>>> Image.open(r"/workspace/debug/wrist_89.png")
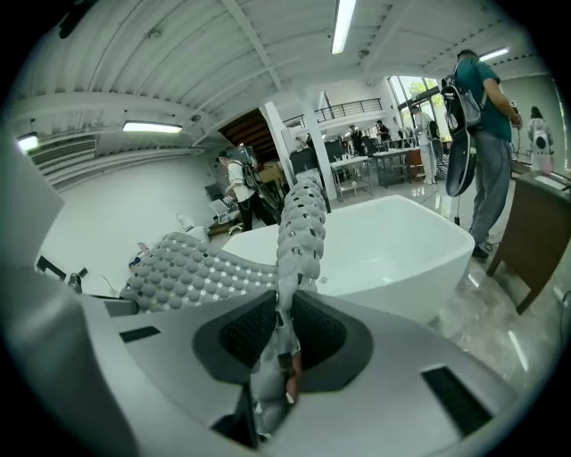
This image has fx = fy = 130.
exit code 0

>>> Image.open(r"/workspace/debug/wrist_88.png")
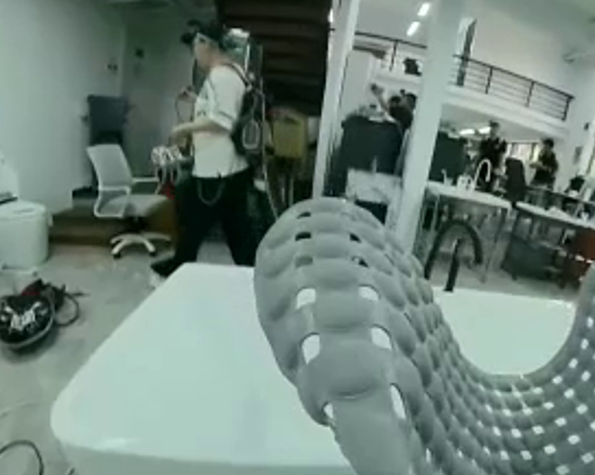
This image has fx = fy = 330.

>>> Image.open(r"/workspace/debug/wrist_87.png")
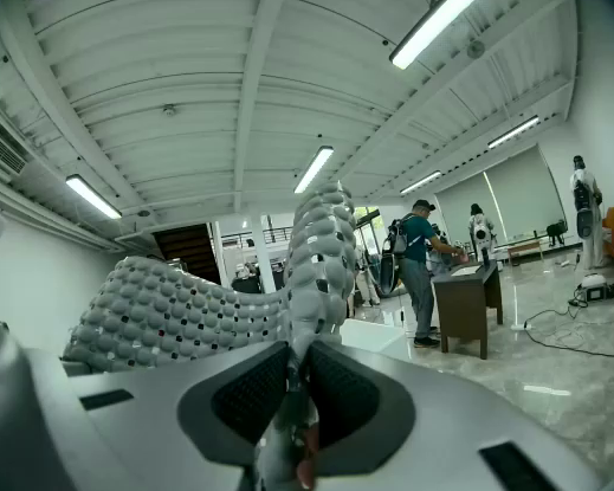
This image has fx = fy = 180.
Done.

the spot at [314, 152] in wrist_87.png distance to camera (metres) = 2.62
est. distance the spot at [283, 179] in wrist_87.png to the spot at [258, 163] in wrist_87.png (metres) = 0.70
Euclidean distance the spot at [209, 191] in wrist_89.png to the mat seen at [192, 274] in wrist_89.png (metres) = 4.75
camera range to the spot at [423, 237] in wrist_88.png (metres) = 3.18
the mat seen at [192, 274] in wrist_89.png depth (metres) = 0.24
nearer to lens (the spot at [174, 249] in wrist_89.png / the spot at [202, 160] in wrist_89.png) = spot at [174, 249] in wrist_89.png
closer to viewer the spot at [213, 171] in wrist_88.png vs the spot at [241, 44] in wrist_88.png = spot at [213, 171] in wrist_88.png
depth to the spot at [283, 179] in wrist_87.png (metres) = 3.20
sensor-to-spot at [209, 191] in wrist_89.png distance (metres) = 4.14
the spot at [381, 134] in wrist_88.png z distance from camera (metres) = 3.26
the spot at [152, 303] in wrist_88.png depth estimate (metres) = 0.85
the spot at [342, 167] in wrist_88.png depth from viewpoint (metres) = 3.40
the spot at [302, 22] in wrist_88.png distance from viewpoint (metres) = 3.68
